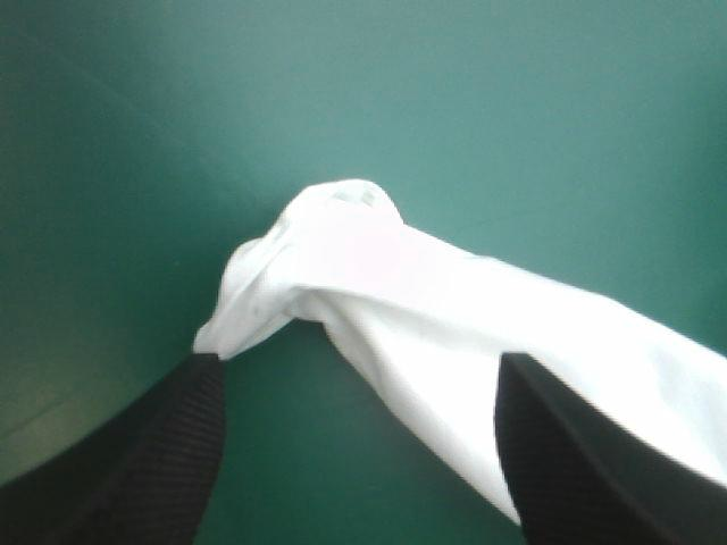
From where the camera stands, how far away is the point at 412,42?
217 mm

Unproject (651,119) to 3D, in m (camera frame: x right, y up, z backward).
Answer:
(0.121, 0.052, -0.235)

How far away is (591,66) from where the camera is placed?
0.23 meters

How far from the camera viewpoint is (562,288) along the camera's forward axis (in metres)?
0.23

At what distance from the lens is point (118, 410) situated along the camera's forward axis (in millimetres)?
208

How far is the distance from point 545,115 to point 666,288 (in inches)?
3.56

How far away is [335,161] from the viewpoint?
215mm

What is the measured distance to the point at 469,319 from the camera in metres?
0.21

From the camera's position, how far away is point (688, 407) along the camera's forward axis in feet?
0.74

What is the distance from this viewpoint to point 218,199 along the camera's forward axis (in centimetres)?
20.9

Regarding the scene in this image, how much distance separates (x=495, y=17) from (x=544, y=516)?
0.612 feet

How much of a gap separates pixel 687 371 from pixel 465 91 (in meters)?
0.14

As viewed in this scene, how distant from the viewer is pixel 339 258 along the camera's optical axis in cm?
20.6

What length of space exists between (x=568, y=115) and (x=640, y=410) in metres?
0.12

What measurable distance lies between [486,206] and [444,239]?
2.2 cm

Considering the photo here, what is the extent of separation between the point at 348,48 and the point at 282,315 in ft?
0.34

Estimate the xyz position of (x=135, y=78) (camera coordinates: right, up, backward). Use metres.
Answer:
(-0.080, 0.059, -0.202)

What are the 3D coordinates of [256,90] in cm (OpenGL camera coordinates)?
(-3.8, 5.7, -20.9)
